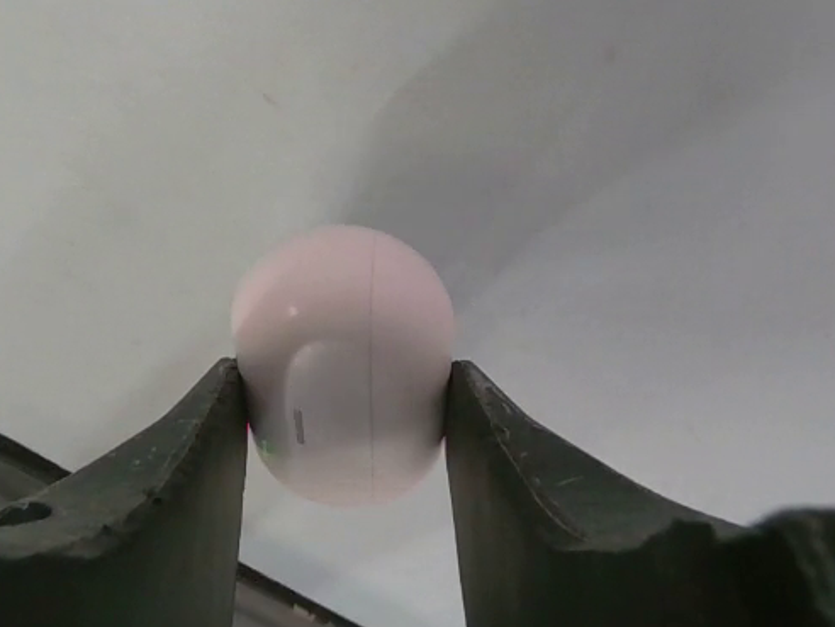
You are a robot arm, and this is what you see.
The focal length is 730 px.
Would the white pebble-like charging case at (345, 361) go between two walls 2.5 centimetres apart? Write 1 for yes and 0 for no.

0

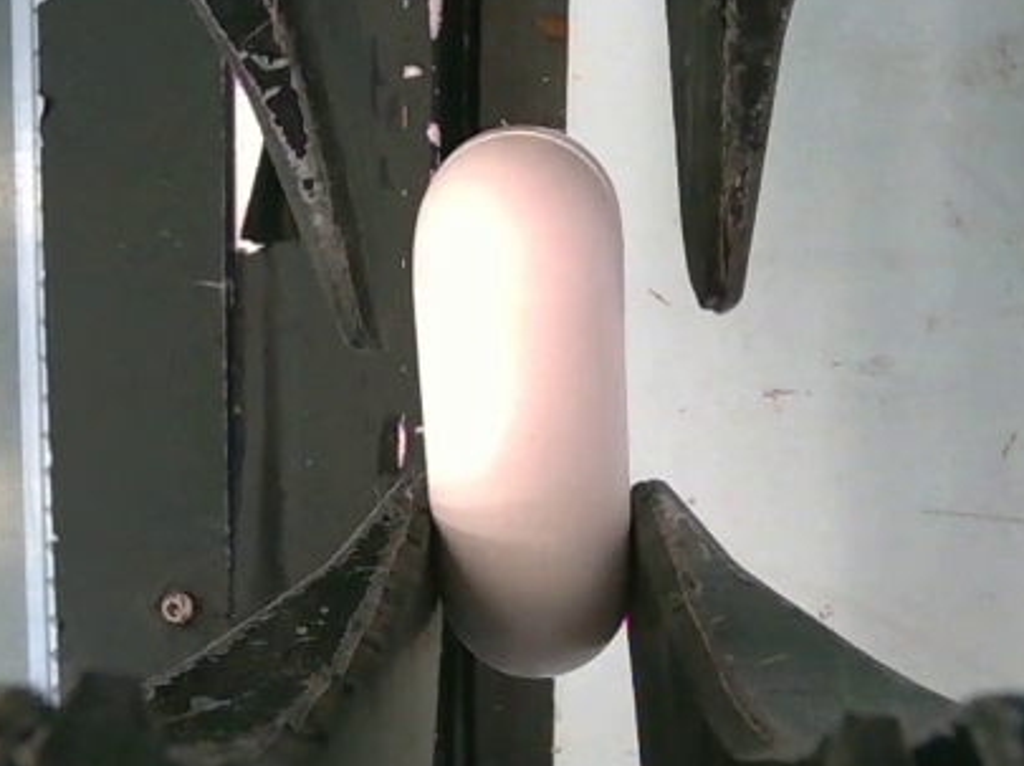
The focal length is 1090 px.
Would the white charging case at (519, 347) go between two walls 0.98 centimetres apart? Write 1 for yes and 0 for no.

0

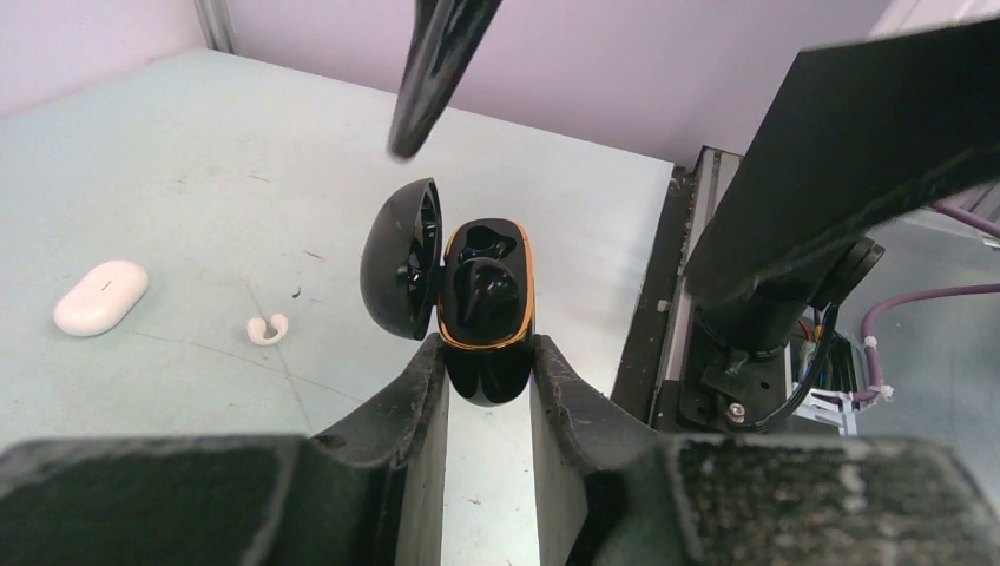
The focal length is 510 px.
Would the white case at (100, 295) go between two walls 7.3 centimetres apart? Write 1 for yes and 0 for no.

1

